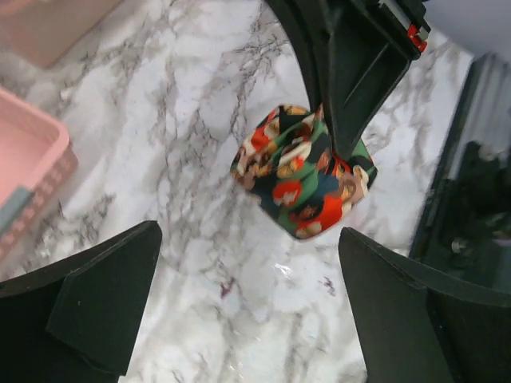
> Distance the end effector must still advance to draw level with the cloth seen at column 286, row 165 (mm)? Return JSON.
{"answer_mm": 50}
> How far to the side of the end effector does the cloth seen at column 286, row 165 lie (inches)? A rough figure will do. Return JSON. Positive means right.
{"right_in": 1}
